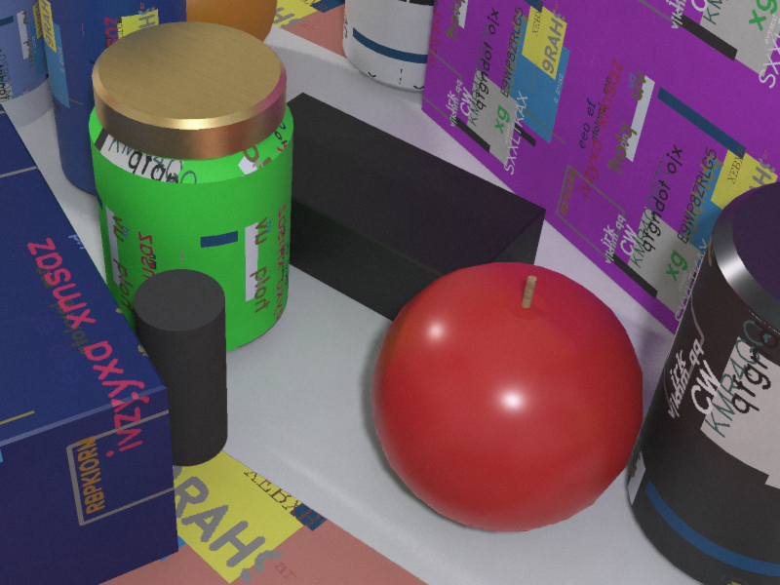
Estimate the distance between the camera and the cylinder at column 187, row 358.
Answer: It's roughly 13.2 inches from the lens.
Say the depth of the jar at column 195, row 167.
Answer: About 13.6 inches from the camera.
Tell me if the box at column 392, row 212 is beyond 40 inches from the camera. Answer yes or no.
Answer: no
Between the box at column 392, row 212 and the cylinder at column 187, row 358, how far is it?
Answer: Close to 4.5 inches.
quick check: pixel column 502, row 279 or pixel column 41, row 472 closer to cam?
Answer: Should be pixel column 41, row 472.
Let me know the depth of pixel column 343, row 404.
Answer: The camera is 15.5 inches from pixel column 343, row 404.
Tell me the distance from the viewpoint to pixel column 685, row 452.
Answer: I'd estimate 12.9 inches.
